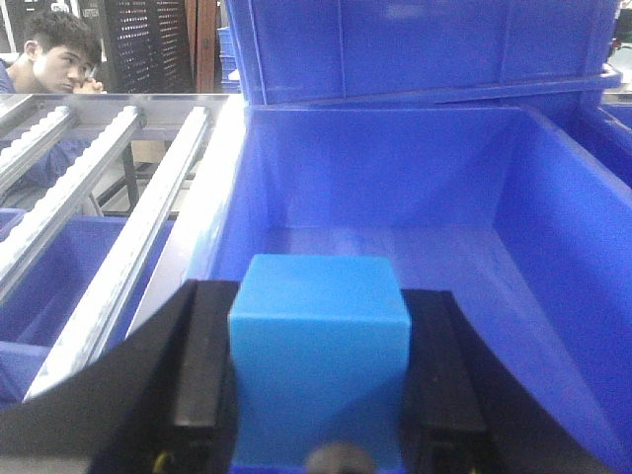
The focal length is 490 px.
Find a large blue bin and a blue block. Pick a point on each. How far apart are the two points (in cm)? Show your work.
Large blue bin: pixel (553, 248), depth ≈ 50.0 cm
Blue block: pixel (318, 356), depth ≈ 9.0 cm
Gap across the image ≈ 25.2 cm
Depth gap = 50.0 − 9.0 = 41.0 cm
Straight-line distance = √(gap across the image² + depth gap²) = √(25.2² + 41.0²) = 48.1 cm
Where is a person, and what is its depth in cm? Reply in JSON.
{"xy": [54, 59], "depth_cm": 138.5}
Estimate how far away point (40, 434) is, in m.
0.063
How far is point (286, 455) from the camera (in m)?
0.100
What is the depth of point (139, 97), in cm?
102.6
